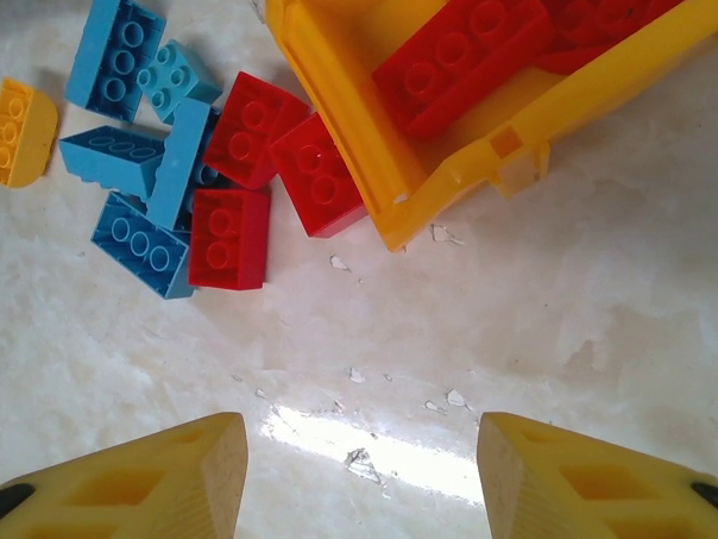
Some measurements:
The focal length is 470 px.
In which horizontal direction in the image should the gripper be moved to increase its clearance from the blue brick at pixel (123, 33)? right
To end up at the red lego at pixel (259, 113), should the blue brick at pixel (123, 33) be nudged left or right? right
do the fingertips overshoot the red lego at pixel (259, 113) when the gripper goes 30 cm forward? yep
